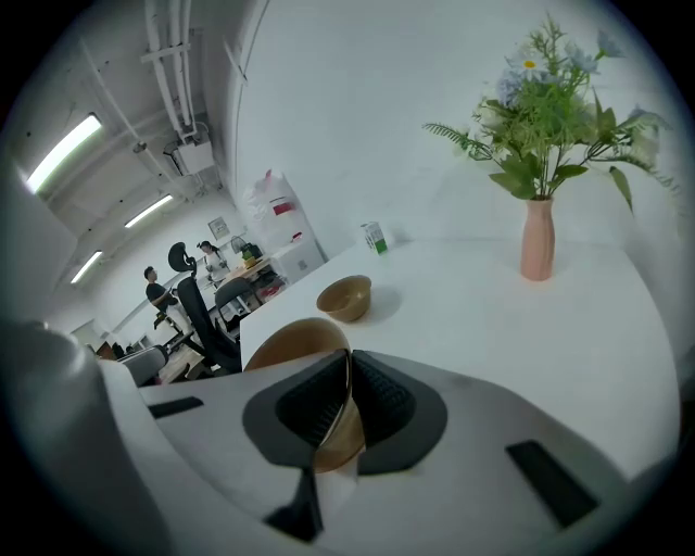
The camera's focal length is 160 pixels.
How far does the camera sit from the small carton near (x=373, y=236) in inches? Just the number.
20.2
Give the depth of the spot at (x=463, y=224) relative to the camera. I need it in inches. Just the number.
14.8
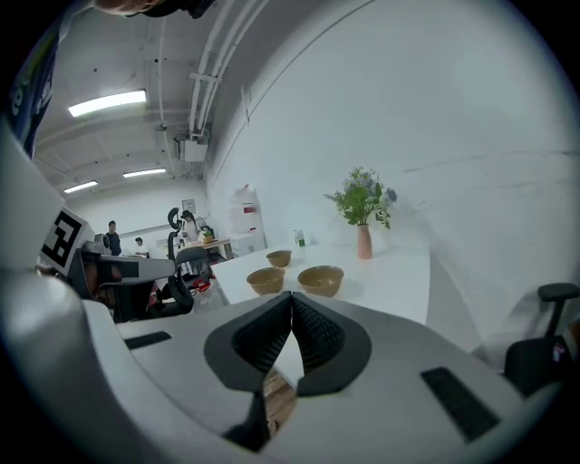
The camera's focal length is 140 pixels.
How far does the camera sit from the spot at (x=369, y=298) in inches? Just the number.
10.5
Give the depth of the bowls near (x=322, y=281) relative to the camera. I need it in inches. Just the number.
14.5
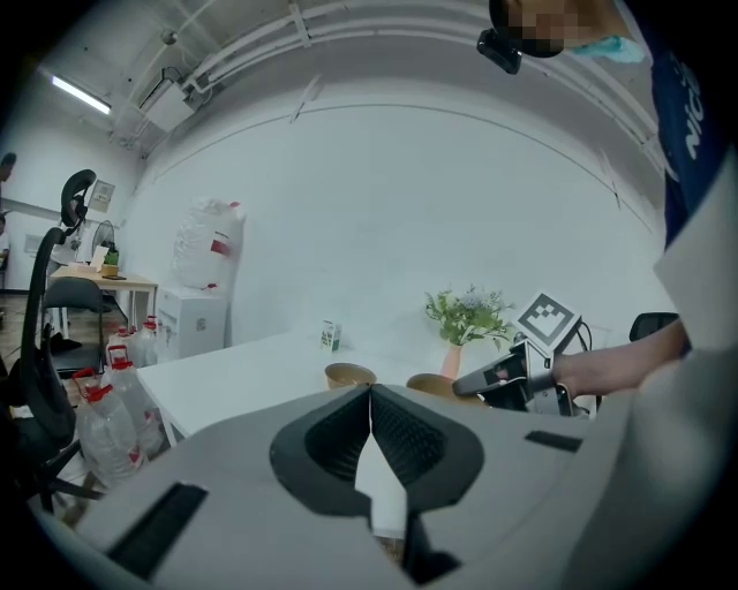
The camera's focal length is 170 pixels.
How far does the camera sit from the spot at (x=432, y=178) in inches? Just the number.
26.9
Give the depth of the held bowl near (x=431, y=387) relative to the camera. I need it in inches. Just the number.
9.7
